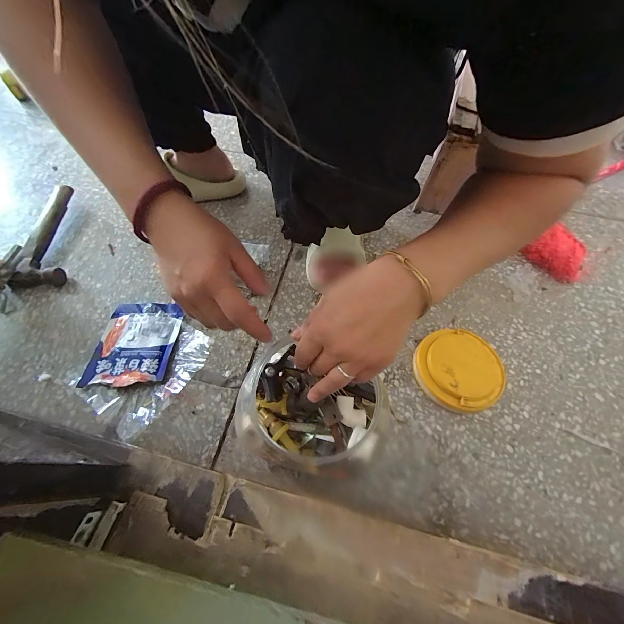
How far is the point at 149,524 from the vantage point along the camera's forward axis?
20.5cm

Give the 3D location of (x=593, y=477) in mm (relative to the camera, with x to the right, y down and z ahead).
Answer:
(351, 205, 345)

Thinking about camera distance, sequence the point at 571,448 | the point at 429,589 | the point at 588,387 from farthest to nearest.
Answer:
the point at 588,387 > the point at 571,448 > the point at 429,589

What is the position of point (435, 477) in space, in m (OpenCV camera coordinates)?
(0.152, 0.205, 0.342)

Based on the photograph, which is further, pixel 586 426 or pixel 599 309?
pixel 599 309

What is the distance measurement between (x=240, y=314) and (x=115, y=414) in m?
0.27

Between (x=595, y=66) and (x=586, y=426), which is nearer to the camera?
(x=595, y=66)

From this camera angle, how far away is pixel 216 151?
21.36 inches

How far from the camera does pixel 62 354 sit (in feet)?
1.31

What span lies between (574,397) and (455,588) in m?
0.35

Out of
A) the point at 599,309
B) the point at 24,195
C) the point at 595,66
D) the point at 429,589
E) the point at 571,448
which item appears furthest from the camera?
the point at 24,195

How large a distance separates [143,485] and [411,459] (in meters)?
0.29

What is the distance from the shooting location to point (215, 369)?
40.1 centimetres

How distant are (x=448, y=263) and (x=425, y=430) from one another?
24.7 centimetres

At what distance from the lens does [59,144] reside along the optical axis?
67.0cm

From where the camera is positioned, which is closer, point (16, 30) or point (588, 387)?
point (16, 30)

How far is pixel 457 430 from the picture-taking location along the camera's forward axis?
370mm

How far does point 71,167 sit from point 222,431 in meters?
0.70

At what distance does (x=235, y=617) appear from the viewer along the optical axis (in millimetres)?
129

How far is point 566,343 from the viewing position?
0.44m

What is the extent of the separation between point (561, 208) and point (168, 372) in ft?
1.55

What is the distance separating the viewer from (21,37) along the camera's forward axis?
0.634 feet

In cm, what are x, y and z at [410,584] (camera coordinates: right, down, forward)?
(7.1, 19.7, 20.1)
